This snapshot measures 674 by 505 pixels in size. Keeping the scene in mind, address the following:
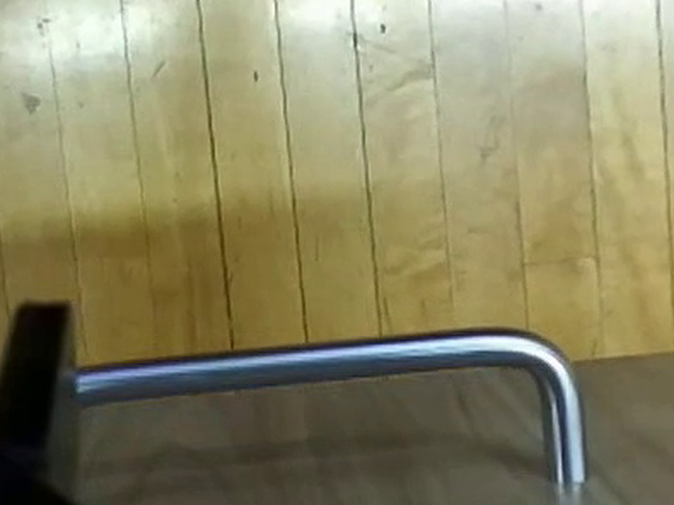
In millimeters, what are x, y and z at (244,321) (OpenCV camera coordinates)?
(-74, 54, 985)

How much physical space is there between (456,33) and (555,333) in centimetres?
25.0

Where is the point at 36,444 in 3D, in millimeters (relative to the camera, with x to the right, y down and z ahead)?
(-30, 19, 120)

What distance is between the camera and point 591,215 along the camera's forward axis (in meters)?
1.004

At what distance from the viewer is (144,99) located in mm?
946

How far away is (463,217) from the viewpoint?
99.2 centimetres

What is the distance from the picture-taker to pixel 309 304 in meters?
0.989

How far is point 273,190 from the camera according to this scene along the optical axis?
97.1 cm

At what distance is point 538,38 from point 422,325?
0.785 feet

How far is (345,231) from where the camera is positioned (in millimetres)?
983

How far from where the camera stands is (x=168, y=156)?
956 millimetres

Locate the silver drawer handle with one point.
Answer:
(335, 362)

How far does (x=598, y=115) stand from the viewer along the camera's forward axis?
0.991m
